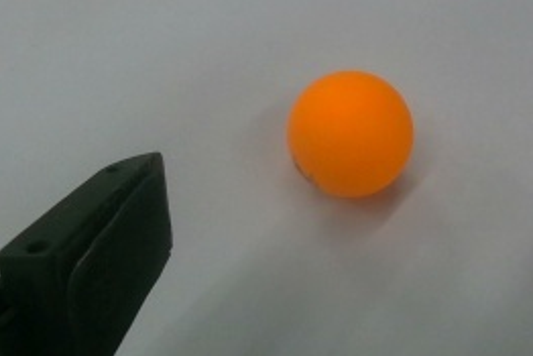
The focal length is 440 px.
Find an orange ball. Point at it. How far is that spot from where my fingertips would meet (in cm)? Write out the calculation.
Where the fingertips would meet: pixel (353, 174), depth ≈ 11.4 cm
Orange ball: pixel (348, 137), depth ≈ 12.6 cm
Forward = object depth − fingertip depth = 12.6 − 11.4 = 1.2 cm
Right of the fingertips ≈ 0.0 cm
Down from the fingertips ≈ -1.0 cm
Straight-line distance = √(forward² + right² + down²) = √(1.2² + 0.0² + (-1.0)²) = 1.6 cm
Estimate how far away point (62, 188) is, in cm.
14.9
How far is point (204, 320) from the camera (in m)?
0.128
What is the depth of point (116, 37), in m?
0.189
